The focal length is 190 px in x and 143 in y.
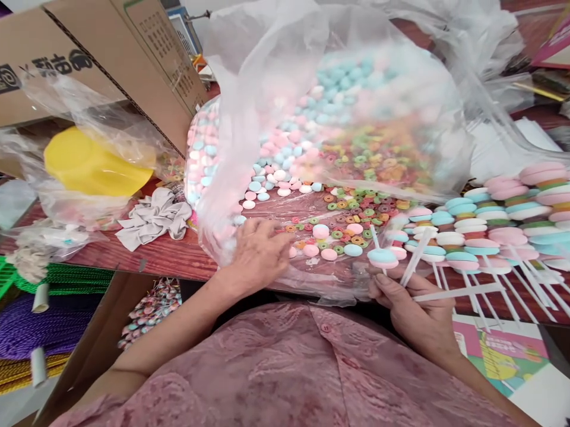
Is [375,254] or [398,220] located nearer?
[375,254]

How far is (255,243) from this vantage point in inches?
9.47

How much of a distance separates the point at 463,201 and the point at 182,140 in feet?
1.59

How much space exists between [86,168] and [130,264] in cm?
26.1

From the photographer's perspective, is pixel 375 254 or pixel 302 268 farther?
pixel 302 268

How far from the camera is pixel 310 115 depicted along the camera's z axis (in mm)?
397

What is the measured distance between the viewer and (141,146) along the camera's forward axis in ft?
1.11

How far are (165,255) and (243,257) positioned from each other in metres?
0.22

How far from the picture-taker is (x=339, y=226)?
13.95 inches

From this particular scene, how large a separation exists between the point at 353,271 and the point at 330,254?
50 millimetres

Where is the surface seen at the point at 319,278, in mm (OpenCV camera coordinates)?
(50, 129, 289)

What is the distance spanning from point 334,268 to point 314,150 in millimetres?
278

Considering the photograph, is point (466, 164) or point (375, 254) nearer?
point (375, 254)

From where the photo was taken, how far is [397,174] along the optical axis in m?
0.34

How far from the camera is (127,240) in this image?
350 millimetres

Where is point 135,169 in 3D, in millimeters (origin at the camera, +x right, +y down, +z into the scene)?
(-309, -120, 341)

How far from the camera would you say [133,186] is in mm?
359

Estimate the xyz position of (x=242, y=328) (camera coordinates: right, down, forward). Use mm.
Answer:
(-57, 200, 236)

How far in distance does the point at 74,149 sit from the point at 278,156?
378 millimetres

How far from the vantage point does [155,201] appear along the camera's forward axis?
0.37 meters

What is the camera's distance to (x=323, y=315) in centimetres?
27.2
